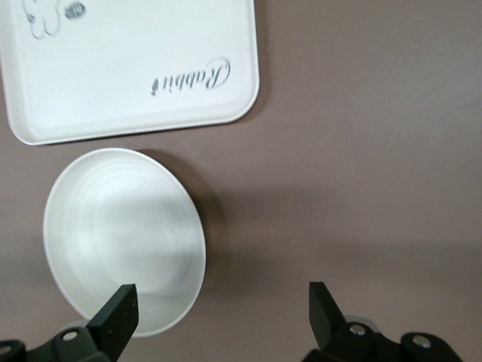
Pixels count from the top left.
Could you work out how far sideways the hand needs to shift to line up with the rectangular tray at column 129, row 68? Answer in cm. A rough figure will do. left 11 cm
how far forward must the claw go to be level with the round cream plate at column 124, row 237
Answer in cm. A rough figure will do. roughly 16 cm
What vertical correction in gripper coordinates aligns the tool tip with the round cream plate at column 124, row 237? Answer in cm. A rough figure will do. down 2 cm
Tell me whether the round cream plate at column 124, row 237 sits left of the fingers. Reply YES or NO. YES
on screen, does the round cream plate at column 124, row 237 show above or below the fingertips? above
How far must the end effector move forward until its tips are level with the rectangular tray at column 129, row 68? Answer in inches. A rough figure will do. roughly 6 in
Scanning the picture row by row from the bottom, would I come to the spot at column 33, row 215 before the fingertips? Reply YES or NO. NO
